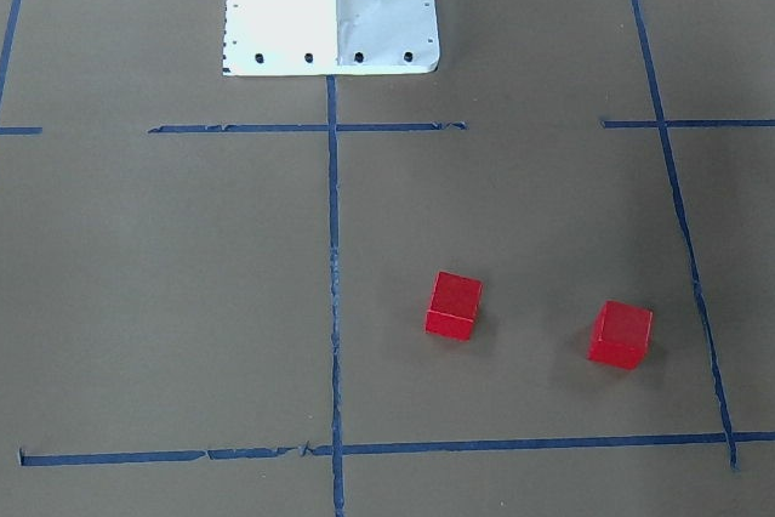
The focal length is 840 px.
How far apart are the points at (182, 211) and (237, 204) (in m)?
0.061
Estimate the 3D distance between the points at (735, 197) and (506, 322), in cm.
32.5
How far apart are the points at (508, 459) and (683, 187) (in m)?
0.404
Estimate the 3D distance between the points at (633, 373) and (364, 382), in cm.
28.4
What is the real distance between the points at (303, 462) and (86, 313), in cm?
28.5
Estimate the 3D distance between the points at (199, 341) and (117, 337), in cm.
8.6
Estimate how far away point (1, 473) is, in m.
0.811
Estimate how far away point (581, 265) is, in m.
0.933
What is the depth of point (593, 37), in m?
1.070
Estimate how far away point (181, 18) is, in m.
1.058
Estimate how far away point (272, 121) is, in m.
0.997
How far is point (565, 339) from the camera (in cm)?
89.4
